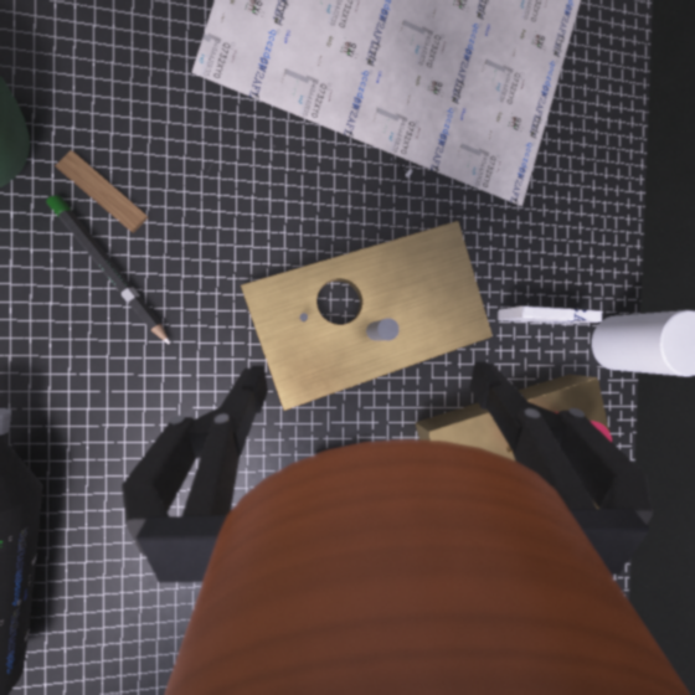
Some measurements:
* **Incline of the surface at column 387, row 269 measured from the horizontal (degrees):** 0
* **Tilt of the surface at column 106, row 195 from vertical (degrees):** 90
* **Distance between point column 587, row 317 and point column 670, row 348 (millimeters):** 60
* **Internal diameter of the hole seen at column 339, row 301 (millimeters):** 38
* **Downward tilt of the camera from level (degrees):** 81
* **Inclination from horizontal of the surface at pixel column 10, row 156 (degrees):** 73
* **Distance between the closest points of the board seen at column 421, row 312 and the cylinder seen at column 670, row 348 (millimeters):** 111
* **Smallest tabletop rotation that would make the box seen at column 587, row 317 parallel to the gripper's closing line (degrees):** 3
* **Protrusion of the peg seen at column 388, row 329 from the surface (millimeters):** 38
